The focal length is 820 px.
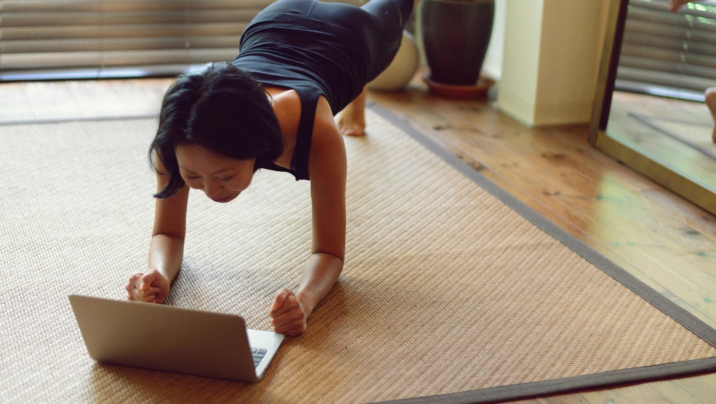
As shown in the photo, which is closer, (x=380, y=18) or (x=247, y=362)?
(x=247, y=362)

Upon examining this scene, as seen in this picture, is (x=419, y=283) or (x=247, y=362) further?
(x=419, y=283)

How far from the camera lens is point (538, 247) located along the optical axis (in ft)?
6.50

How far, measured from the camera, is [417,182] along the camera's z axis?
2.34m

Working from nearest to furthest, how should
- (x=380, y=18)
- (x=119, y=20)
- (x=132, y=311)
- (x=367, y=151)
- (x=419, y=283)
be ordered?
1. (x=132, y=311)
2. (x=419, y=283)
3. (x=380, y=18)
4. (x=367, y=151)
5. (x=119, y=20)

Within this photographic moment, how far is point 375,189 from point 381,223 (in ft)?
0.73

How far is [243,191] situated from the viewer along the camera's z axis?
2.24m

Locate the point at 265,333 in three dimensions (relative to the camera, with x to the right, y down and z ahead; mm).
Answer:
(-174, 248, 1534)

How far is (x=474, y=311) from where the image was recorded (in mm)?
1678

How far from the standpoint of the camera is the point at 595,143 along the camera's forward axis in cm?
274

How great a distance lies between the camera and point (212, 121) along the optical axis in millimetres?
1339

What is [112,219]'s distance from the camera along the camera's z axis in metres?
2.00

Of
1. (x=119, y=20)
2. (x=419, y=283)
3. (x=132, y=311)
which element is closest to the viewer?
(x=132, y=311)

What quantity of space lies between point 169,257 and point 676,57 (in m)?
1.54

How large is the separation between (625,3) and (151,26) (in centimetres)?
183

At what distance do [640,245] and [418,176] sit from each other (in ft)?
2.14

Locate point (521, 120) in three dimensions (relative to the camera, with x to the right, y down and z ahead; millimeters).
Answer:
(595, -298, 2987)

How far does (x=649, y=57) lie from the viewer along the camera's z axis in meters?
2.47

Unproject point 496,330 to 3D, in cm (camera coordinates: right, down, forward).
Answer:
(27, 25, 161)

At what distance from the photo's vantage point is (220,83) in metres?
1.38

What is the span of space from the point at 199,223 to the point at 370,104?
121 centimetres

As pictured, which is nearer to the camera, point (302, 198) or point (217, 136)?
point (217, 136)

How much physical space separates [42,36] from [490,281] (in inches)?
86.4
